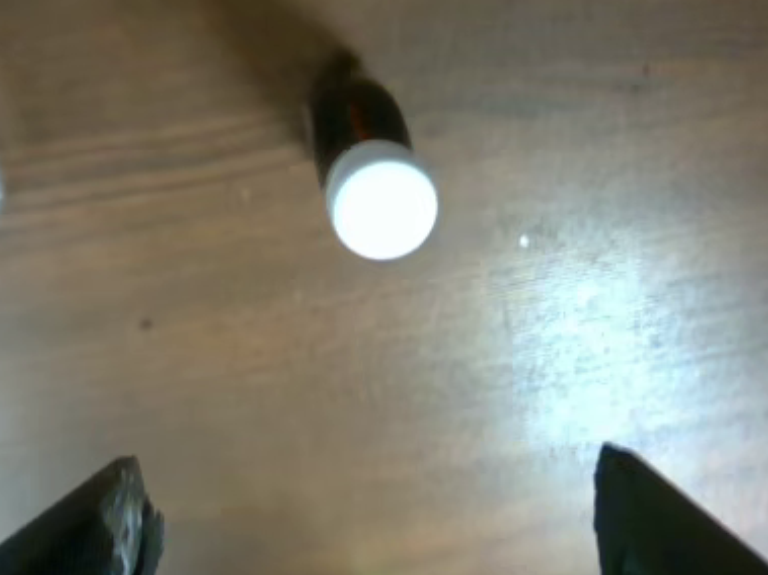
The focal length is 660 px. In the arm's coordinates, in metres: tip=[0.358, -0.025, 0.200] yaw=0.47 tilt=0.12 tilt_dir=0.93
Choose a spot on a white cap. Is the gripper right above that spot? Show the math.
White cap: at (379, 187)
Where the gripper would land: (297, 157)
Offset right in the image ~ 0.019 m
Offset up in the image ~ 0.018 m (as if seen from straight overhead; perspective puts the point's pixel below the landing spot)
Image right, in the arm's axes = (cos(yaw), sin(yaw)) = (cos(0.47), sin(0.47)) = (0.892, 0.453)
Image up, in the arm's axes = (-sin(yaw), cos(yaw)) = (-0.453, 0.892)
Move = offset right * image right + offset up * image up = 0.019 * (0.892, 0.453) + 0.018 * (-0.453, 0.892) = (0.009, 0.025) m
New position = tip + move = (0.358, -0.025) + (0.009, 0.025) = (0.367, 0.000) m
Distance to move = sqrt(0.009**2 + 0.025**2) = 0.027 m
Lined up (within 0.02 m)? 0.027 >= 0.02, so no
